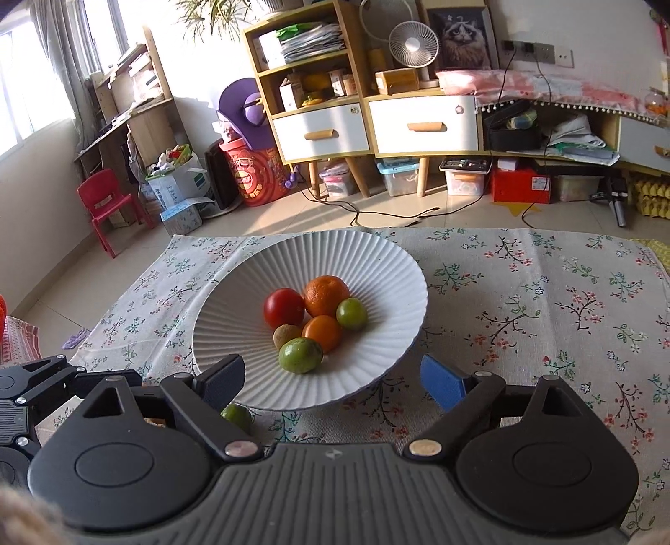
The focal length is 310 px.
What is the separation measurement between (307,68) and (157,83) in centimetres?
104.2

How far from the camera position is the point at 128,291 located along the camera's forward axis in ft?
1.45

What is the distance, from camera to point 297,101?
1.01 metres

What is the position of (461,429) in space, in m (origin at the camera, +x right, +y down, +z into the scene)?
(0.029, 0.032, 0.060)

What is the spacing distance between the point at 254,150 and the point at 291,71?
37.0 centimetres

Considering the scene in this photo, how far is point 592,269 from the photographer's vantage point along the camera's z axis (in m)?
0.24

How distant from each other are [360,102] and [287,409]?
1.02 meters

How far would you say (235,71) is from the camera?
117.7cm

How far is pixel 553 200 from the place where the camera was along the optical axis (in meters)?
0.89

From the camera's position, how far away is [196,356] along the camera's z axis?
0.23 m

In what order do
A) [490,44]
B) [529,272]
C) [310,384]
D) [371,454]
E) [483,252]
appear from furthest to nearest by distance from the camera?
1. [490,44]
2. [483,252]
3. [529,272]
4. [310,384]
5. [371,454]

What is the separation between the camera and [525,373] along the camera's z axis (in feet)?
0.63

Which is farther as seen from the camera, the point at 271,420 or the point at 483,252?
the point at 483,252

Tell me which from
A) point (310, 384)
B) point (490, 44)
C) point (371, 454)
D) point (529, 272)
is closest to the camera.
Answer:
point (371, 454)

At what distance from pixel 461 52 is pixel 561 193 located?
63.5cm

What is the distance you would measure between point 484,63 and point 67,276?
2.63 metres

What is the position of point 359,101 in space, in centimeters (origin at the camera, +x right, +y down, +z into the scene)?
(9.0, -61.7, 91.9)

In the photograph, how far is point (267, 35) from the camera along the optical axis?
0.84 m

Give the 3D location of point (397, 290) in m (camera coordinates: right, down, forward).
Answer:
(0.055, 0.004, 0.259)

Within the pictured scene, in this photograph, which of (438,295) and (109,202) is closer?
(438,295)

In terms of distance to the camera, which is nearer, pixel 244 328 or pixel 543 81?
pixel 244 328

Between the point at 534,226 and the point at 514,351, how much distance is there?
2.707ft

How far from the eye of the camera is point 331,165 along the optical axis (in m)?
1.18
